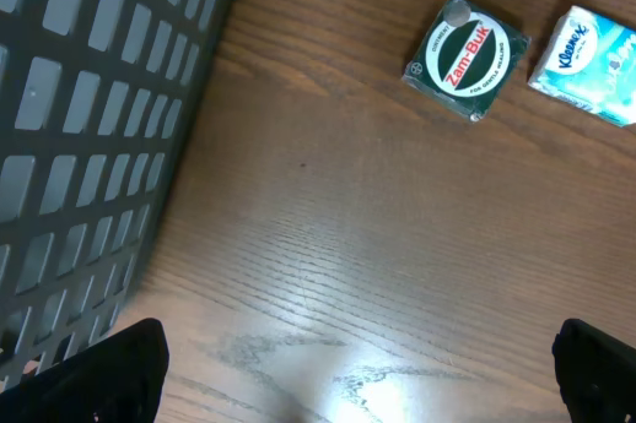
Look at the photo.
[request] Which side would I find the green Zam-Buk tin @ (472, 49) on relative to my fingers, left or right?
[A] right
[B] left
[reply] A
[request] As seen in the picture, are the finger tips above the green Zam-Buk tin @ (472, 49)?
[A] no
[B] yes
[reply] A
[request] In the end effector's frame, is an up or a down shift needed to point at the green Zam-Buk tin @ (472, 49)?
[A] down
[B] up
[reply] B
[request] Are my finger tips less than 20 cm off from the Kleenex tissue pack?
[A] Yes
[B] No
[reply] B
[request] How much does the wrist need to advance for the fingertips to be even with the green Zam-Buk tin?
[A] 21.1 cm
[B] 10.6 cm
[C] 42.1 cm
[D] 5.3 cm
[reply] A
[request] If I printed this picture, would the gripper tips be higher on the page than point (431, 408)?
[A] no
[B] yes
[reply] B
